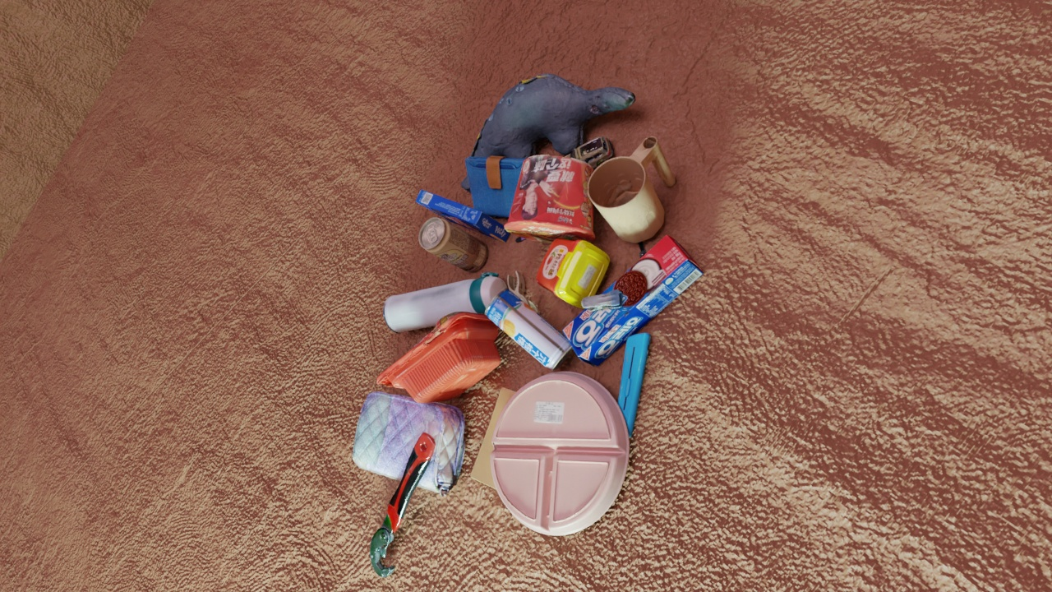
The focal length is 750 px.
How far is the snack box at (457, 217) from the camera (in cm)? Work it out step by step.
Opposite edges: (417, 196), (509, 234)
True size across the line of sight ≈ 16.9 cm
Size in the image = √((509 − 417)² + (234 − 196)²) = 100 px
Distance from the camera = focal length × true size ÷ size in the image = 750 × 16.9 ÷ 100 = 126.7 cm
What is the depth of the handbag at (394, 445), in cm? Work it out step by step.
Opposite edges: (357, 424), (464, 455)
True size across the line of sight ≈ 17.7 cm
Size in the image = √((464 − 357)² + (455 − 424)²) = 111 px
Distance from the camera = focal length × true size ÷ size in the image = 750 × 17.7 ÷ 111 = 119.6 cm
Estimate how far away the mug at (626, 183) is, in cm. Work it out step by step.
Opposite edges: (610, 158), (653, 237)
True size across the line of sight ≈ 12.6 cm
Size in the image = √((653 − 610)² + (237 − 158)²) = 90 px
Distance from the camera = focal length × true size ÷ size in the image = 750 × 12.6 ÷ 90 = 105.0 cm
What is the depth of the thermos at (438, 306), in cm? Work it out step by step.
Opposite edges: (383, 315), (507, 287)
True size across the line of sight ≈ 21.1 cm
Size in the image = √((507 − 383)² + (315 − 287)²) = 127 px
Distance from the camera = focal length × true size ÷ size in the image = 750 × 21.1 ÷ 127 = 124.6 cm
